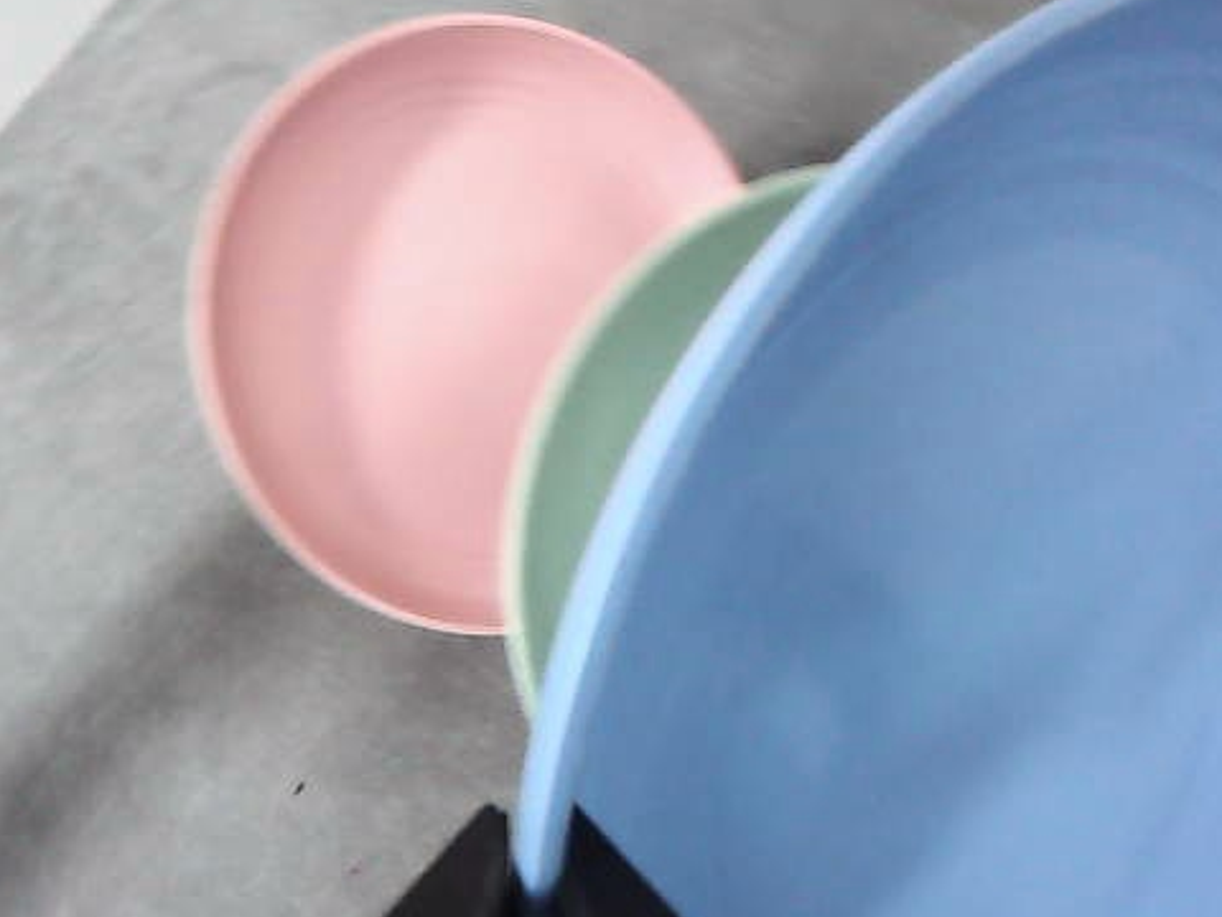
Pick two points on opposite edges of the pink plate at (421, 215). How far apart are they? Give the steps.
True span ~ 18.6 cm
Edge pixels: (285, 543), (561, 29)
Span in the image = sqrt((561 - 285)**2 + (543 - 29)**2) = 583 px
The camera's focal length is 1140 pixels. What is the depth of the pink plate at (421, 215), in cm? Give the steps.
Distance = focal length * true span / span in the image = 1140 * 18.6 / 583 = 36.4 cm
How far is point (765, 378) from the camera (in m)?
0.129
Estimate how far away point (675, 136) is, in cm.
38.5
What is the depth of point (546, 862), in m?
0.101
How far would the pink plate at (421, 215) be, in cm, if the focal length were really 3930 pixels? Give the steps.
Distance = focal length * true span / span in the image = 3930 * 18.6 / 583 = 125.4 cm
